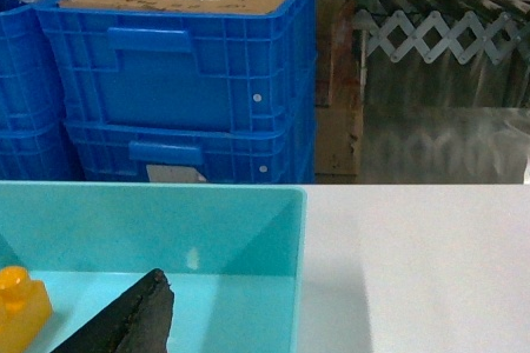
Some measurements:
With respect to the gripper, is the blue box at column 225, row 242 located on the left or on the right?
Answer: left
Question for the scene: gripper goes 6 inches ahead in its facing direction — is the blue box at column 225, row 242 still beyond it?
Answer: yep
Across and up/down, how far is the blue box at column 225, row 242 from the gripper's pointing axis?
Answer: left by 4.0 inches and down by 8.5 inches
